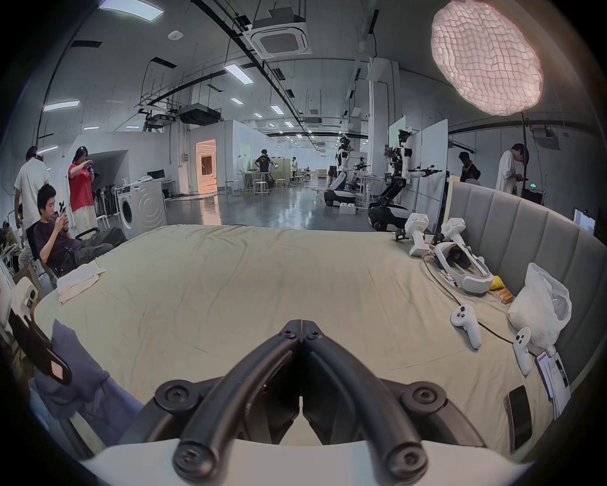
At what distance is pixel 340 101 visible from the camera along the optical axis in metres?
5.650

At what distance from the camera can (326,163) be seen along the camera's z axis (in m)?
6.328

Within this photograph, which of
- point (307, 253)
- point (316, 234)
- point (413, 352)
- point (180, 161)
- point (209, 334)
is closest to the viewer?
point (413, 352)

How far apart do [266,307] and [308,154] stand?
6883mm

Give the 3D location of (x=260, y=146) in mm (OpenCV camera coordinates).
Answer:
(-1797, -3984, 6568)

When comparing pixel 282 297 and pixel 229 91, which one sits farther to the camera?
pixel 229 91

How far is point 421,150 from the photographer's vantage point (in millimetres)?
2514

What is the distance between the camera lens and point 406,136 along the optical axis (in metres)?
2.020

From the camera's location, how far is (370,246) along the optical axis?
2.564 ft

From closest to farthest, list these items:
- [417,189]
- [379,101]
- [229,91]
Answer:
[417,189] < [379,101] < [229,91]

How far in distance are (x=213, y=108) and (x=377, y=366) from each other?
8135 millimetres

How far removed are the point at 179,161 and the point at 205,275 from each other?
24.451ft

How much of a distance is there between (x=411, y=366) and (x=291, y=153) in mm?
7205

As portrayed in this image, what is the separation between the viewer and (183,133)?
17.318 ft

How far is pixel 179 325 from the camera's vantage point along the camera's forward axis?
327 mm

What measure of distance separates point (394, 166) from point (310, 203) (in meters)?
2.333

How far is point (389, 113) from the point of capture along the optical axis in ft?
14.188

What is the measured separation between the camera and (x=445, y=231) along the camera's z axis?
729mm

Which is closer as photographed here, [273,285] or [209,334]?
[209,334]

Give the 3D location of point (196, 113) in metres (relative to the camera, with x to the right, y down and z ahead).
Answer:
(-3.823, -4.613, 4.520)

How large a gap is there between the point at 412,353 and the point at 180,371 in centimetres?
45.7

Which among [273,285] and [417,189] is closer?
[273,285]

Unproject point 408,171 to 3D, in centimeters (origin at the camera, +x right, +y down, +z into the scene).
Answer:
(143.5, -98.7, 207.1)
